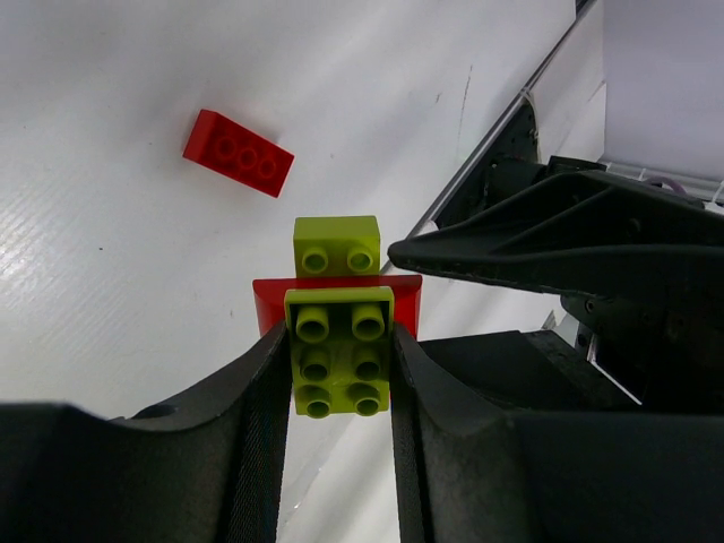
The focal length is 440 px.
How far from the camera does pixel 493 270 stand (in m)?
0.138

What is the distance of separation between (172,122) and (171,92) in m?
0.017

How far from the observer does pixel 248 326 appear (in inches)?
13.89

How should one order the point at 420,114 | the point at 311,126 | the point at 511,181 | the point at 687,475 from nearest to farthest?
1. the point at 687,475
2. the point at 311,126
3. the point at 420,114
4. the point at 511,181

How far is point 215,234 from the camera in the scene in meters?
0.303

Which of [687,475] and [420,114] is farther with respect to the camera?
[420,114]

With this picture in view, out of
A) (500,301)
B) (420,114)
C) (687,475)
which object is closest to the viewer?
(687,475)

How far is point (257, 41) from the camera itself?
27.5cm

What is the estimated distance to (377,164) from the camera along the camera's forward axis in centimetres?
38.9

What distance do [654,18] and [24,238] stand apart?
0.696 m

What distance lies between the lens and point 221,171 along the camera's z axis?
0.266 m

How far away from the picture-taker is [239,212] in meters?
0.310

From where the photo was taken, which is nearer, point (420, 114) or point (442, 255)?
point (442, 255)

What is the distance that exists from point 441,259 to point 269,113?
0.205 metres

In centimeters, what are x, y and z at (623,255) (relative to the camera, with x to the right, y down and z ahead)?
(6.9, -0.5, 11.4)

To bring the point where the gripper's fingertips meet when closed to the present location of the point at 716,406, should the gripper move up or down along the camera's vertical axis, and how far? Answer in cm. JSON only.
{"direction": "down", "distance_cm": 2.2}

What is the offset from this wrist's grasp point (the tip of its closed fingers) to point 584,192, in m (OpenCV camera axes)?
(0.088, -0.048, 0.012)

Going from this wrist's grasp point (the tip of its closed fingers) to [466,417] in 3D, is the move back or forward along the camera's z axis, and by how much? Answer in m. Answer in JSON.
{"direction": "back", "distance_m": 0.077}

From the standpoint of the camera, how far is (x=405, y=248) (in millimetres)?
156

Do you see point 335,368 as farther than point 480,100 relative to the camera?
No

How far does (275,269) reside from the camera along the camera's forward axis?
1.154 ft

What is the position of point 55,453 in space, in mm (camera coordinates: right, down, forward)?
(-26, 15, 37)

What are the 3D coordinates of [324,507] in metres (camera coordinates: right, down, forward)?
(-0.045, 0.292, 0.551)

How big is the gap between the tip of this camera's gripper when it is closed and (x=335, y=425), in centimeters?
36.7

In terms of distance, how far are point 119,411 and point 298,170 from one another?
21.1 centimetres

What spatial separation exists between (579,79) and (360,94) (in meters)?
0.406

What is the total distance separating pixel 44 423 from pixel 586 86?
733 millimetres
